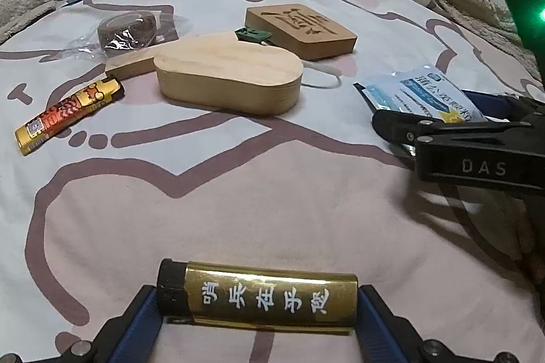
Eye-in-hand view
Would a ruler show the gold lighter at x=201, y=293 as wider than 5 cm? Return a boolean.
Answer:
False
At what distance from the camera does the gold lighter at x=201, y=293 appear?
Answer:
Roughly 0.104 m.
